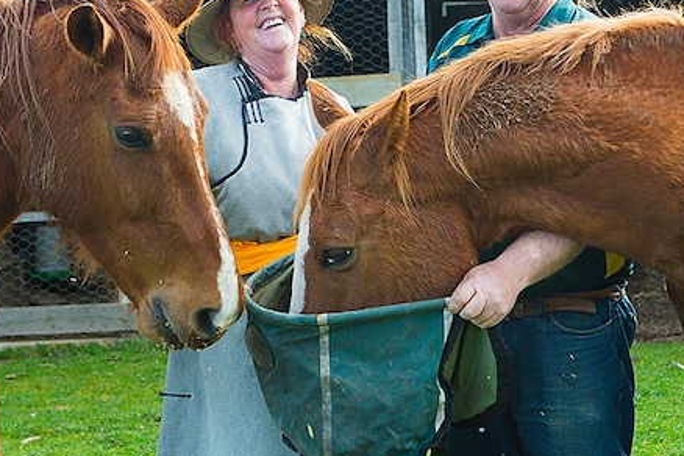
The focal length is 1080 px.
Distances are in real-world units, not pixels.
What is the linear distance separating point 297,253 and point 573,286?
70 cm

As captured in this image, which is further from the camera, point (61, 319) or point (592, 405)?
point (61, 319)

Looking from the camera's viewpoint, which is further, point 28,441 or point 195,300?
point 28,441

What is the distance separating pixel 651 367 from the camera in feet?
23.5

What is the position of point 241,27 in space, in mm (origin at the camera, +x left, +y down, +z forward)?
(264, -527, 2817)

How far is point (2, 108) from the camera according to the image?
2.41 m

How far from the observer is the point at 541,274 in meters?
2.31

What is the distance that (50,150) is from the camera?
7.85 ft

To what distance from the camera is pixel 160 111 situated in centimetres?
229

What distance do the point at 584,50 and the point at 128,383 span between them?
18.7 feet

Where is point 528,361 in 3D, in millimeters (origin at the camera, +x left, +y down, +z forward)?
(-444, 316, 2567)

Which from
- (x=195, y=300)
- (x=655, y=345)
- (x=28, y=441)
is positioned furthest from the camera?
(x=655, y=345)

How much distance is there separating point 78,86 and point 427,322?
35.6 inches

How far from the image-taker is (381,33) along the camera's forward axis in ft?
32.7

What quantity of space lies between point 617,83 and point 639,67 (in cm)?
8

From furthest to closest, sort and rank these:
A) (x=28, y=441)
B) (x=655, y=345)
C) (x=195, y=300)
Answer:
(x=655, y=345)
(x=28, y=441)
(x=195, y=300)

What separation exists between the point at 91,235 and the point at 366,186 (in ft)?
2.06

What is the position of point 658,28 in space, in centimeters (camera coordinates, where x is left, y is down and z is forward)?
(-72, -45, 240)

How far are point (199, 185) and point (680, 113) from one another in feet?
3.45

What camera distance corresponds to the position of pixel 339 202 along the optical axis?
2281mm

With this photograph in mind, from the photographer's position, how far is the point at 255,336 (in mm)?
2387

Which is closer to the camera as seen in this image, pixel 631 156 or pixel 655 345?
pixel 631 156

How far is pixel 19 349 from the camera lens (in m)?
8.67
